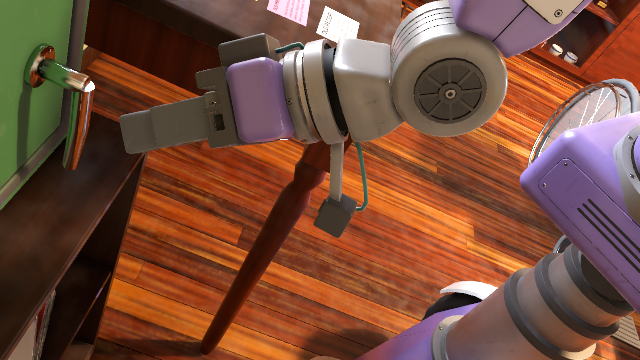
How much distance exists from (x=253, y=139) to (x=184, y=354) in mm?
938

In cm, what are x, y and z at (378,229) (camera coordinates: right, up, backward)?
(18.9, -16.0, -165.7)

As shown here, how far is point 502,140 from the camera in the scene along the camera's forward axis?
8.020 feet

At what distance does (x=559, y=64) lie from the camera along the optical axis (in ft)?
11.094

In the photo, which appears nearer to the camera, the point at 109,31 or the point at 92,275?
the point at 109,31

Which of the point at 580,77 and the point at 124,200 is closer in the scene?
the point at 124,200

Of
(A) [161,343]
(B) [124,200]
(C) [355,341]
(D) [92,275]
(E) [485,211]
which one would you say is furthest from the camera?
(E) [485,211]

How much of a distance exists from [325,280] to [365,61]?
3.801 ft

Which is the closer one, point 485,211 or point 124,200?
point 124,200

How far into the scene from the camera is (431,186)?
1943mm

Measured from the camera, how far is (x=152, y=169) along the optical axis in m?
1.436

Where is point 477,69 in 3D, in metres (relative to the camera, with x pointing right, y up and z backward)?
(0.089, 0.063, -0.290)

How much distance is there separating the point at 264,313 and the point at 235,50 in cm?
102.3

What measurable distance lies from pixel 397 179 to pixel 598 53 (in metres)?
2.220

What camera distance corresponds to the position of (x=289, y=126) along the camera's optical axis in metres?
0.325

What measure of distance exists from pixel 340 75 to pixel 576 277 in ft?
1.906

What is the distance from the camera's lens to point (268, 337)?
1.234 m

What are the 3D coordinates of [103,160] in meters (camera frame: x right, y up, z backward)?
(-0.252, 0.023, -0.595)

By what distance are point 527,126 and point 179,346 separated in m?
2.174

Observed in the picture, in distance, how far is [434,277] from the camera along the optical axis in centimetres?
161.4

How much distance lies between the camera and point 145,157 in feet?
2.182

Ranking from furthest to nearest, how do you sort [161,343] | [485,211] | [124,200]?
[485,211] → [161,343] → [124,200]

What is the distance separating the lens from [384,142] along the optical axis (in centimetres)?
201.2
